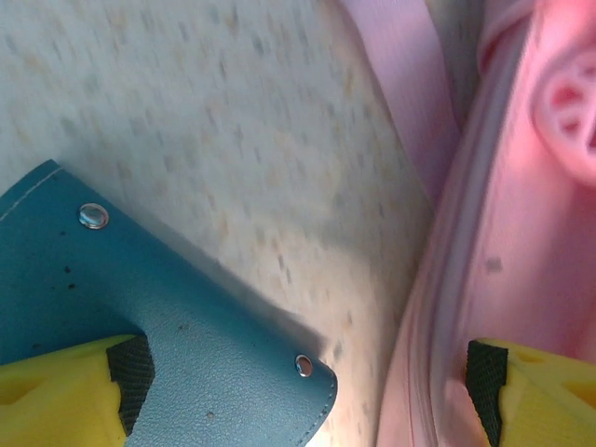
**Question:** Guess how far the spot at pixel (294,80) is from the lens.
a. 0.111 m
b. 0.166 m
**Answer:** a

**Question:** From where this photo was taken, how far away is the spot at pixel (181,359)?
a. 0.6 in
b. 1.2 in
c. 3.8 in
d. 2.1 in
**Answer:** c

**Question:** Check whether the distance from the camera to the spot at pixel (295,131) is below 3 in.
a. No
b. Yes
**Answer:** a

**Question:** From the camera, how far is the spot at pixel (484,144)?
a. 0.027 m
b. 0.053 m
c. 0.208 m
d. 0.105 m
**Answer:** d

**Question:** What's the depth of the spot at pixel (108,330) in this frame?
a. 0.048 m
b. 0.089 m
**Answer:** b

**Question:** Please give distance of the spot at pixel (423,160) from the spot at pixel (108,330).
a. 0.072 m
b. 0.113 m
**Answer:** b

